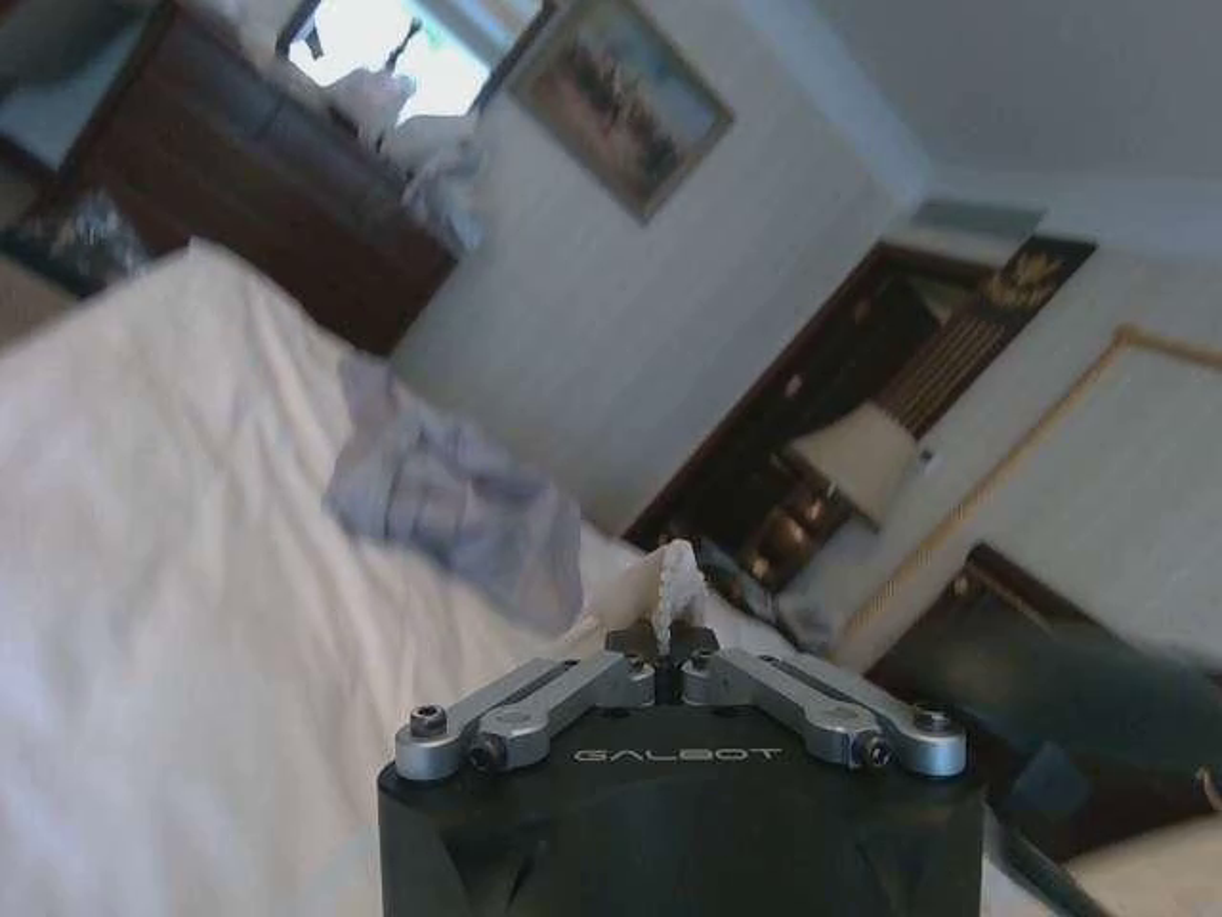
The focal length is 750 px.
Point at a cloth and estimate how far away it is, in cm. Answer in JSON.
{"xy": [422, 482], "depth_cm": 98.2}
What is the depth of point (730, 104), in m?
3.324
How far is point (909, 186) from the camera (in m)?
3.681
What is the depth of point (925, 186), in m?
3.662
